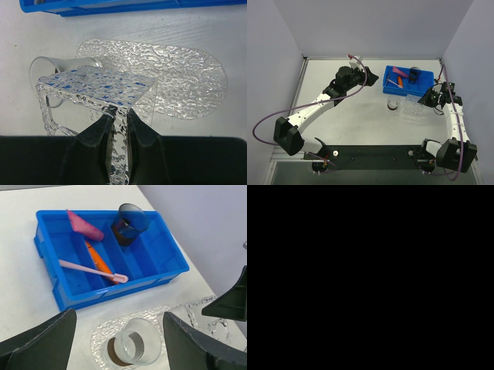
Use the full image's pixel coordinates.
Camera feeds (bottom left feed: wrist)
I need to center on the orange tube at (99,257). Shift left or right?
Left.
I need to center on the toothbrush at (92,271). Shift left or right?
Left.
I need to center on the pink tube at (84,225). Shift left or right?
Left.
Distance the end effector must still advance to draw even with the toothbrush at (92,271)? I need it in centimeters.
22.5 cm.
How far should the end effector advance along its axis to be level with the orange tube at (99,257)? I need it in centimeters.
28.7 cm.
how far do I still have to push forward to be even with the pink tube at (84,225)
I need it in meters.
0.305 m.
